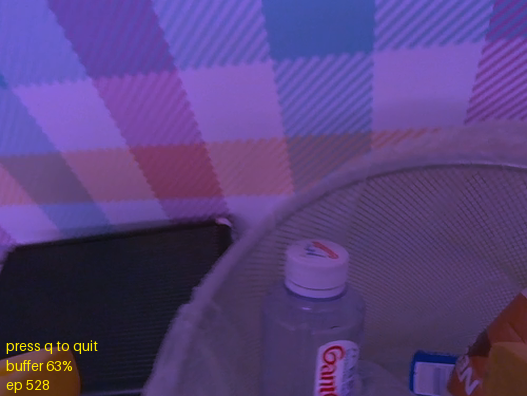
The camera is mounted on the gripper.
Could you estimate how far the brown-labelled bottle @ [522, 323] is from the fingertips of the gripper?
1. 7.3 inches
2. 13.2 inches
1. 7.3 inches
